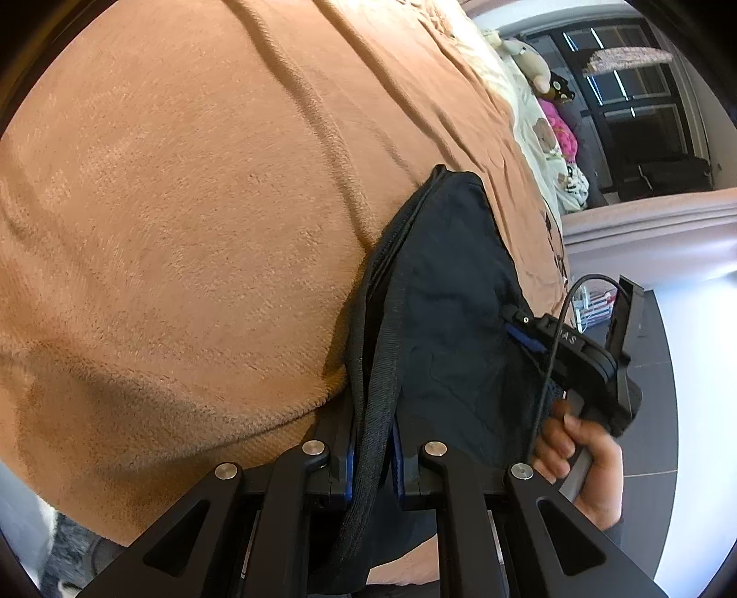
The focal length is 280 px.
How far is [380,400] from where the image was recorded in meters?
0.095

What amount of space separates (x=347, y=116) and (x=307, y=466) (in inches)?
7.51

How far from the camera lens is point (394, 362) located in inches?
4.15

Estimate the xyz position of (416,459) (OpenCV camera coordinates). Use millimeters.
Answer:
(13, 40, 74)

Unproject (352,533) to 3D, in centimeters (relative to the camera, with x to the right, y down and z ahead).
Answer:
(-0.6, 6.9, 7.2)

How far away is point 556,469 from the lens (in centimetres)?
17.8

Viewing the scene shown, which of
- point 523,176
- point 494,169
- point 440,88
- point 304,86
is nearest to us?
point 304,86

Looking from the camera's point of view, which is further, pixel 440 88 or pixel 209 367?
pixel 440 88

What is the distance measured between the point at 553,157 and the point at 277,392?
1745 millimetres

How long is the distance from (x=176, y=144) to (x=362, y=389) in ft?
0.392

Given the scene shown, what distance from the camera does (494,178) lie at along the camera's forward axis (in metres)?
0.388

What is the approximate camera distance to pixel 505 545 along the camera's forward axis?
0.162 ft

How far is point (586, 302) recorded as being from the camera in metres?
1.330

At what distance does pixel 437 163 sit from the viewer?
9.26 inches

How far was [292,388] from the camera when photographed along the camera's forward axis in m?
0.106

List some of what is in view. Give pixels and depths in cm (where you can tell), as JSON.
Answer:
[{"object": "pants", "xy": [452, 298]}, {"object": "brown blanket", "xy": [184, 207], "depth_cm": 8.0}]

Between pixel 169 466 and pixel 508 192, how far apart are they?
1.872 ft

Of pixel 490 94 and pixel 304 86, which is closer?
pixel 304 86
